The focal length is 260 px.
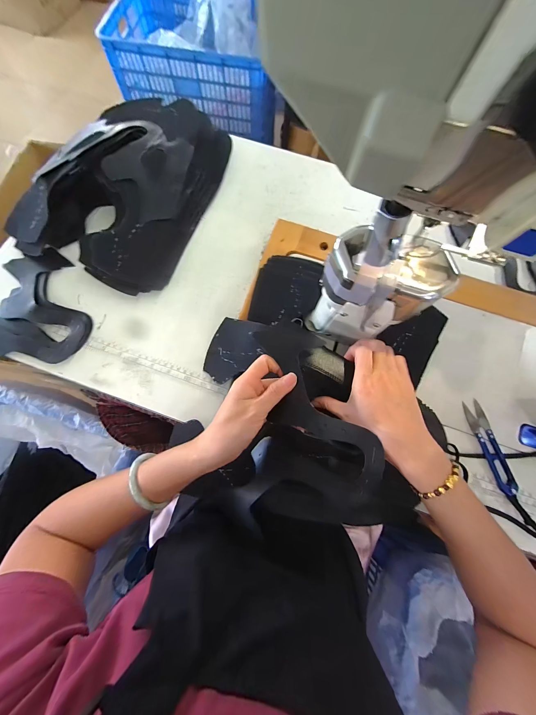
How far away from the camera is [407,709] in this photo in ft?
1.36

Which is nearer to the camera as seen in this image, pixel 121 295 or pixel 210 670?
pixel 210 670

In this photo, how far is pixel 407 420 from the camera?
26.1cm

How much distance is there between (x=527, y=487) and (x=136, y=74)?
5.506 feet

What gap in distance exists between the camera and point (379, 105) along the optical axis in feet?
0.28

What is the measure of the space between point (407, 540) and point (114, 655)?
59.4cm

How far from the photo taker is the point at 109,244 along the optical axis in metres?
0.38

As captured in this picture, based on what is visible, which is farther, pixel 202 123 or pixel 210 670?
pixel 202 123

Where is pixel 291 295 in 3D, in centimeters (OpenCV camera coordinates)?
(3.3, -8.7, 36.7)

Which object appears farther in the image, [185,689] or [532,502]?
[532,502]

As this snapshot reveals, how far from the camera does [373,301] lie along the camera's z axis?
8.97 inches

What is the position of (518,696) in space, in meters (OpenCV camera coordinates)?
(0.226, 0.305, 0.237)

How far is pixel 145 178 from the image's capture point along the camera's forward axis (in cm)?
39.9

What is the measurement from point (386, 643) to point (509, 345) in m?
0.53

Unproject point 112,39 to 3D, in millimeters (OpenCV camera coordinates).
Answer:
(-553, -1125, 932)

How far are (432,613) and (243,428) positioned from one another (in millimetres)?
532

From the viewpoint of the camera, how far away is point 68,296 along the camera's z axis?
16.10 inches

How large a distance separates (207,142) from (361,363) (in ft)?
1.39

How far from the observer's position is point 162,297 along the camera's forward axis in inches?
16.03

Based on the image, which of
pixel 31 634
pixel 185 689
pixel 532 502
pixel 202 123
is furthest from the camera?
pixel 202 123

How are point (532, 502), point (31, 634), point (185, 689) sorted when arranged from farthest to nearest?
point (532, 502), point (31, 634), point (185, 689)

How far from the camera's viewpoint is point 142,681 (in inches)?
5.77

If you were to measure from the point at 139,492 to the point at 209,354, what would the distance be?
18.7 cm
